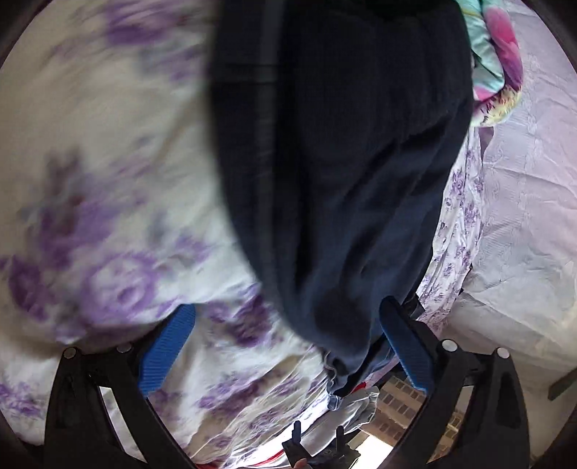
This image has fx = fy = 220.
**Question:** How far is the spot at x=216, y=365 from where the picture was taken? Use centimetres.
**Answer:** Maybe 10.1 cm.

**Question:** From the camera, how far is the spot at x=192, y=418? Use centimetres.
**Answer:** Its depth is about 10.5 cm.

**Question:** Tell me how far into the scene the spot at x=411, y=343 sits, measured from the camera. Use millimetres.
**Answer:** Estimated at 72 mm.

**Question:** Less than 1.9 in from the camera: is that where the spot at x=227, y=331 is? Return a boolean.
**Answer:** False

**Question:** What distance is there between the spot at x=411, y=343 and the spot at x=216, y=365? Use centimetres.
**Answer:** I'd say 9.6 cm.

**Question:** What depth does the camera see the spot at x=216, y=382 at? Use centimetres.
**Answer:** Looks like 10.7 cm.

